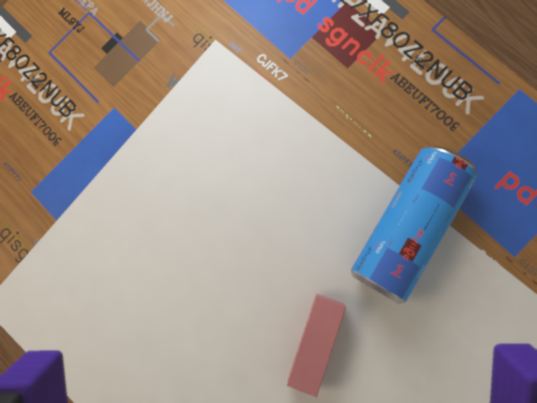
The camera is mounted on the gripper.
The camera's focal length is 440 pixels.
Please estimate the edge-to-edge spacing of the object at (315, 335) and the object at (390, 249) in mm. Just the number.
25
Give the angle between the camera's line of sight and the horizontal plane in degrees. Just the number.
80
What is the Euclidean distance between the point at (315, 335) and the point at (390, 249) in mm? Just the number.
98
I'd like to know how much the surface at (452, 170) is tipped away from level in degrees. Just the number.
4
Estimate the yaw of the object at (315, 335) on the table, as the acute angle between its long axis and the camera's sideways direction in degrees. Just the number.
71
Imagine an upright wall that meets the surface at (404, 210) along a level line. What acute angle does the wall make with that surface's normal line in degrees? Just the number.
34
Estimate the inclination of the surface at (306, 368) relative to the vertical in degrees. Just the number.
90
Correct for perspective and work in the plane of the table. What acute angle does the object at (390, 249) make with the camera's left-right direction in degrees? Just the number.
59
